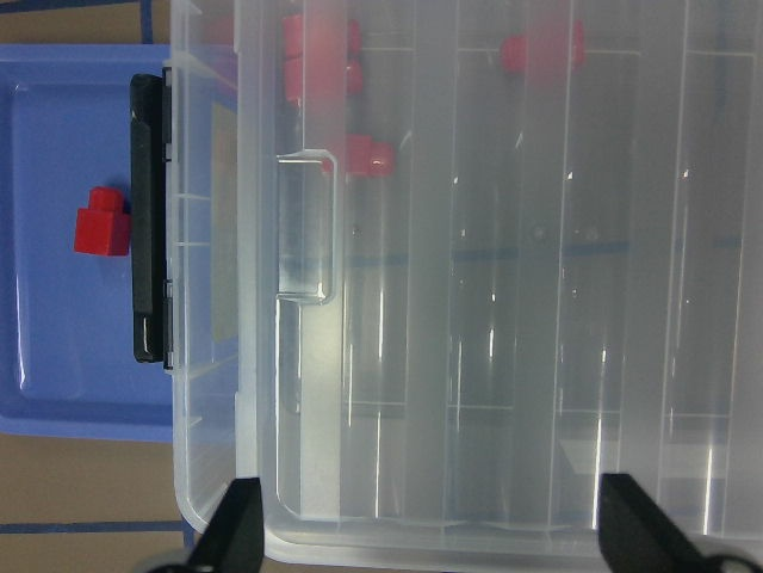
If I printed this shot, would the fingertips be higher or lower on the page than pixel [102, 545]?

Higher

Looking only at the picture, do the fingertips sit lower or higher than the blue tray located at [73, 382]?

Lower

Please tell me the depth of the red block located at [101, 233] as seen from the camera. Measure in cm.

44.8 cm

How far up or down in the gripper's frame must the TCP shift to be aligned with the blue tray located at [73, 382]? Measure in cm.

Down by 6.3 cm

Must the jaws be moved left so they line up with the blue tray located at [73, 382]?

Yep

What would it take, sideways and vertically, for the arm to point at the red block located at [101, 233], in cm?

Left by 24.4 cm / up by 6.9 cm

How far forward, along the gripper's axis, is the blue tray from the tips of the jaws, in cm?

32.4 cm

